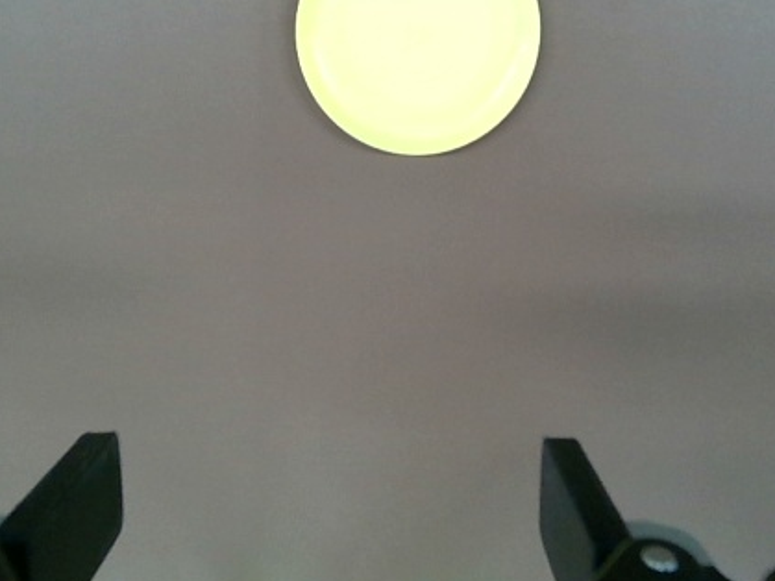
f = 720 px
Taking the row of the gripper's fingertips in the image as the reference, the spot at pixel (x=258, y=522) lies below it.
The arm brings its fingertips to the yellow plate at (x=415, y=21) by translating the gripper 1 inch to the right, 6 inches up and 16 inches forward.
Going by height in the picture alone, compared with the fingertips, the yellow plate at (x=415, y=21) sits higher.
